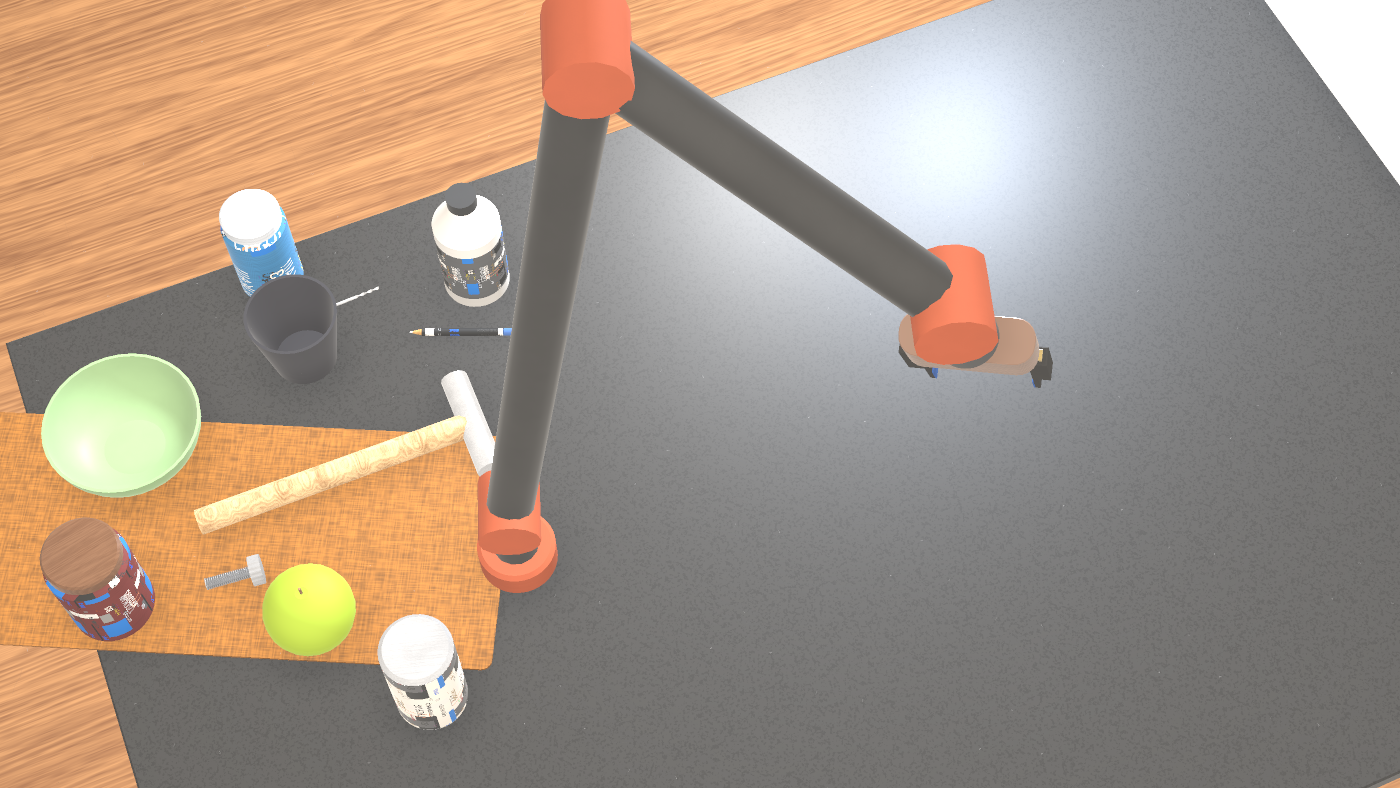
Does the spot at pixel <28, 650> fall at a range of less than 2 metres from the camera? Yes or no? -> no
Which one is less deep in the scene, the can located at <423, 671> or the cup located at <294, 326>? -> can
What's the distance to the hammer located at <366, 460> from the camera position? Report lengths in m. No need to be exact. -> 1.9
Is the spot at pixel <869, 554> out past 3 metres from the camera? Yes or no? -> no
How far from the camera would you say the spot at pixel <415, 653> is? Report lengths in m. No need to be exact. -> 1.7
